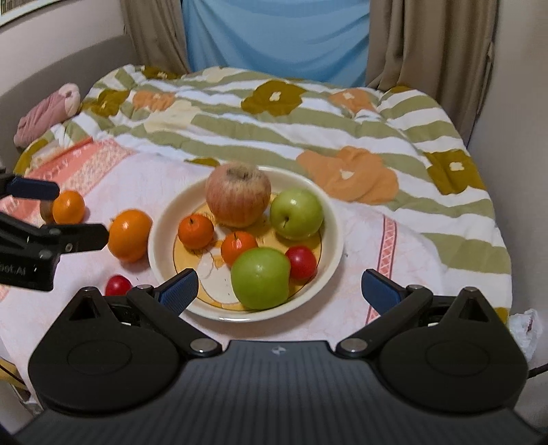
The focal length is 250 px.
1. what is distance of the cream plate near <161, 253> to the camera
approx. 24.2 cm
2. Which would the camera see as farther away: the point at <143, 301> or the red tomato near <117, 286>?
the red tomato near <117, 286>
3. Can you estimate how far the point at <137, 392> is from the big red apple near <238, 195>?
approx. 21.6 cm
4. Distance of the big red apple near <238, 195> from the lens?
approx. 24.5 cm
